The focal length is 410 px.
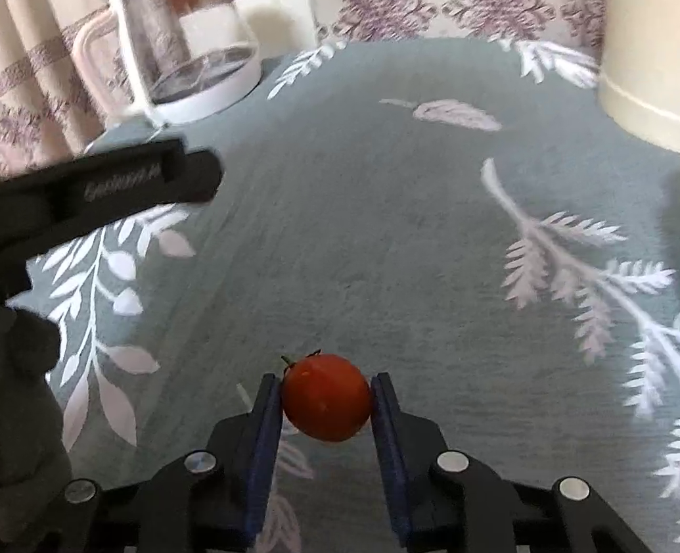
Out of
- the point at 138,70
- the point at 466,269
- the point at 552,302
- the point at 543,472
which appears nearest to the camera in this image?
the point at 543,472

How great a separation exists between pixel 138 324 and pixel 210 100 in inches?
11.33

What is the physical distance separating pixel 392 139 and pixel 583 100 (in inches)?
7.36

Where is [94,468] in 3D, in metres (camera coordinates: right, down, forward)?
(-0.116, 0.091, 0.151)

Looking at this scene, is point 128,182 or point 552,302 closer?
point 128,182

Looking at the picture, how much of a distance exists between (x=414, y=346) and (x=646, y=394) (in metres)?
0.104

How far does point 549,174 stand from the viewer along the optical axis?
0.722 ft

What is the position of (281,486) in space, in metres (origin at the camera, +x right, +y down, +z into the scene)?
(-0.022, 0.079, 0.137)

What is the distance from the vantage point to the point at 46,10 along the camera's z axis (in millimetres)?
479

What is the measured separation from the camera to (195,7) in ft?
1.137

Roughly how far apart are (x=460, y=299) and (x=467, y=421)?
58mm

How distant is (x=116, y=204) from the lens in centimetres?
9.0

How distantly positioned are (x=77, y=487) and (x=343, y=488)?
0.316ft

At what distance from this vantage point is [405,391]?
0.155m

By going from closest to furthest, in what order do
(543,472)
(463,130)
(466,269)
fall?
(543,472) → (466,269) → (463,130)

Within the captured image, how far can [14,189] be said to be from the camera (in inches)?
2.55

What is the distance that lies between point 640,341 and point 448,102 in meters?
0.238

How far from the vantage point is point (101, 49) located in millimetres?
535

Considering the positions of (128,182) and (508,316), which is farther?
(508,316)

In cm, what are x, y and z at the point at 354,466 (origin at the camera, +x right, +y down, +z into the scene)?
(0.6, 7.0, 13.8)

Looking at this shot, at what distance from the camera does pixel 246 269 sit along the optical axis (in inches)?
8.68

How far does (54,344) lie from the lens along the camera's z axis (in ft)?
0.346
